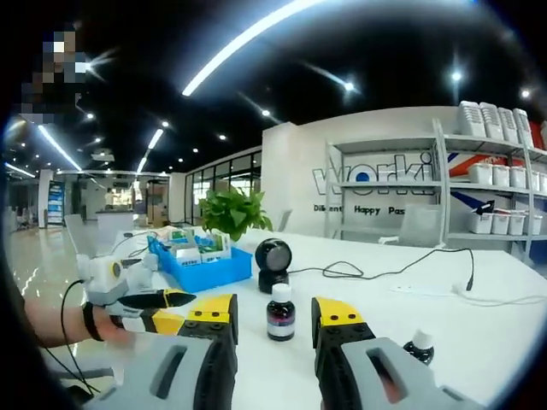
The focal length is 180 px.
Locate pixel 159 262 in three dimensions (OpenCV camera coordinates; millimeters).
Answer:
(-408, 175, 490)

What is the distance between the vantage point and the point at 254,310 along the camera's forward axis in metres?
0.34

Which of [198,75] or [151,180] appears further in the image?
[151,180]

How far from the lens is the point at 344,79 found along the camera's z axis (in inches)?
80.59

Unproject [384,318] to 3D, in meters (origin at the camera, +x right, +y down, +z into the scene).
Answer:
(0.208, 0.217, 0.273)

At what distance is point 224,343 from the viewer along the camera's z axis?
0.183ft

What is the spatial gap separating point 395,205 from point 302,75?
232.6 centimetres

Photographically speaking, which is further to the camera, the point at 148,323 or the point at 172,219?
the point at 172,219

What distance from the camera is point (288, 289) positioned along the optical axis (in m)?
0.26

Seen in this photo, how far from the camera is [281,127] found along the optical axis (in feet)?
10.58

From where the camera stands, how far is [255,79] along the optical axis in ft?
7.33

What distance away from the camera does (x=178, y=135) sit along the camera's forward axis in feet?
12.79

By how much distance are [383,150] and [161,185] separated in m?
6.63

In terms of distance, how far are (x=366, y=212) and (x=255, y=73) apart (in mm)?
2663

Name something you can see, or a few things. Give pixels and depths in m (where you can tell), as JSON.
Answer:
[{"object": "medicine bottle", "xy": [280, 313], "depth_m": 0.243}, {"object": "small dark bottle", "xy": [419, 348]}, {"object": "tabletop", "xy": [479, 325]}]

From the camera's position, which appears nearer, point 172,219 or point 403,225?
point 403,225

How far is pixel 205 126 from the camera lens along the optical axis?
3.67m

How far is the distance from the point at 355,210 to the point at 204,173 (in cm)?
513.5
